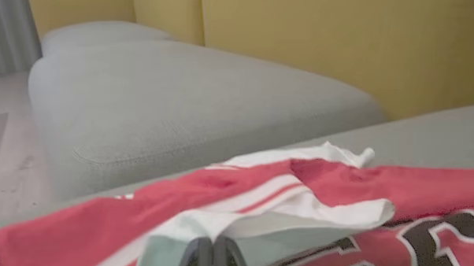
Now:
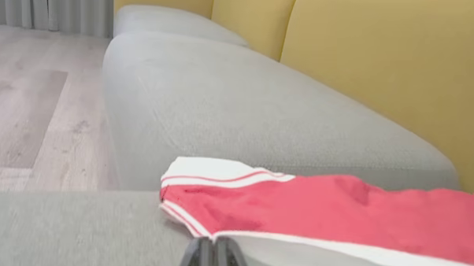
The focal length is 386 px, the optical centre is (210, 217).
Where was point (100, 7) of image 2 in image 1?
[28, 40]
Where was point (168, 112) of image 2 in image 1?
[73, 124]
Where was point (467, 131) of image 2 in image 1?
[379, 60]
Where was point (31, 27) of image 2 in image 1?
out of view
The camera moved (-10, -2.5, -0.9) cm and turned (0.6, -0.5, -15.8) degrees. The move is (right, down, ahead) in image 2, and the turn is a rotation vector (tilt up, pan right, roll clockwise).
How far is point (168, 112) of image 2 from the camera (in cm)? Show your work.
Same point in image 1: (73, 124)
Lens distortion: small
With the camera's turn undone = (73, 124) rotated by (-0.6, 0.5, 15.8) degrees = (107, 95)
Disparity in x = 107 - 168 = -61 px
Pixels from centre = 107 - 210 = -103 px
Depth = (focal length · move right - pixels from centre · move ahead) / disparity = (386 · (-10) - (-103) · (-0.9)) / (-61) = (-3860 - 92.7) / (-61) = -3952.7 / (-61) = 64.8 cm
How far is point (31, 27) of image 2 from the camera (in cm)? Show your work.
Same point in image 1: out of view, so can't triangulate
Depth by eye ≈ 306.8 cm
